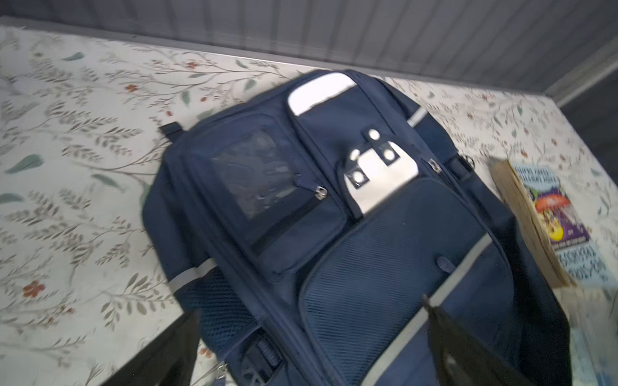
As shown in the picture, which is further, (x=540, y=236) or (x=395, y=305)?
(x=540, y=236)

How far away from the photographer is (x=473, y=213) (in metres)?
0.28

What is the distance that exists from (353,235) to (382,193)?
0.07 m

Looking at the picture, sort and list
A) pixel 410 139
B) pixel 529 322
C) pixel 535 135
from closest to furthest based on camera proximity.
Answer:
1. pixel 529 322
2. pixel 410 139
3. pixel 535 135

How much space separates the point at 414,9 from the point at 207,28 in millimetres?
369

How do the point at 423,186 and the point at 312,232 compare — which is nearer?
the point at 312,232

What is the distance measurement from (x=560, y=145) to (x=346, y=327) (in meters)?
0.64

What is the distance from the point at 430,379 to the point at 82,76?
53.6cm

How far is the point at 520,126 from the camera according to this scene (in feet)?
1.63

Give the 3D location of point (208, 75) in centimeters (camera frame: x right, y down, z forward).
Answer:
(-16.1, -17.7, 36.7)

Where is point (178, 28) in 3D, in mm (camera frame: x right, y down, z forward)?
(-226, -266, 396)

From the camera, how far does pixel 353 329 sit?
21.0cm

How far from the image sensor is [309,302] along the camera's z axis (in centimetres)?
21.2

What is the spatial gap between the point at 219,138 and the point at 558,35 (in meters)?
0.71

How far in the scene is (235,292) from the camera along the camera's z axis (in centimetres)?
21.7

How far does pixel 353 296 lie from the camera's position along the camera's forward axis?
222 mm

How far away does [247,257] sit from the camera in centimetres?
21.7

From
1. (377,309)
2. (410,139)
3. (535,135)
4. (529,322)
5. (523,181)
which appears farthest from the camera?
(535,135)

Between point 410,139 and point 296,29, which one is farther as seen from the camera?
point 296,29

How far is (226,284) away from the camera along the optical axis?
0.22m

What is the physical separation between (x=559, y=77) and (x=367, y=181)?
2.256 feet

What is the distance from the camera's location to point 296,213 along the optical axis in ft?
0.80

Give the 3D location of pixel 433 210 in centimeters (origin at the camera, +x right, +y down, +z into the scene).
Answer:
(15.2, 2.0, 27.9)
